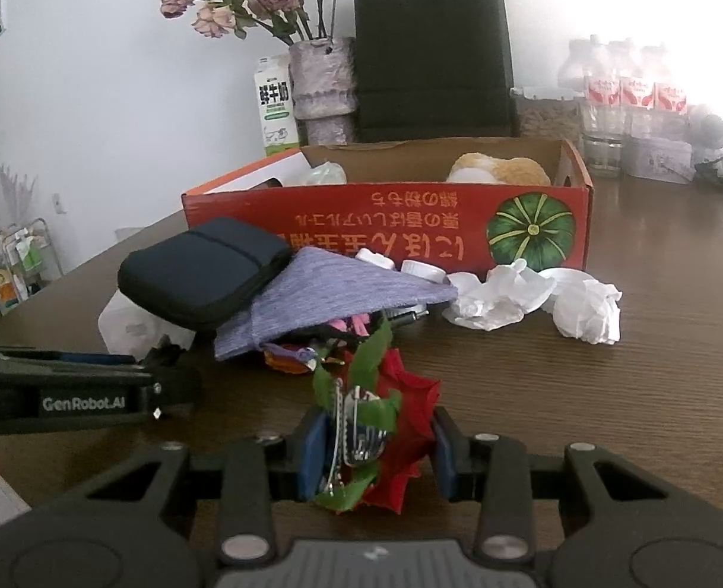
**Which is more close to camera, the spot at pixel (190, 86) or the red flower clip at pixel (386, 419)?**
The red flower clip at pixel (386, 419)

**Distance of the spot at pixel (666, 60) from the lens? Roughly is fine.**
21 inches

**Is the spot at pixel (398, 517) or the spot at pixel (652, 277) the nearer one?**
The spot at pixel (398, 517)

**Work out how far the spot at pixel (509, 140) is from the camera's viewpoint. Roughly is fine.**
18 inches

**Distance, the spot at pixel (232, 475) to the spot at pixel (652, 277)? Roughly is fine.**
13 inches

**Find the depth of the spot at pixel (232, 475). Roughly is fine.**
3 inches

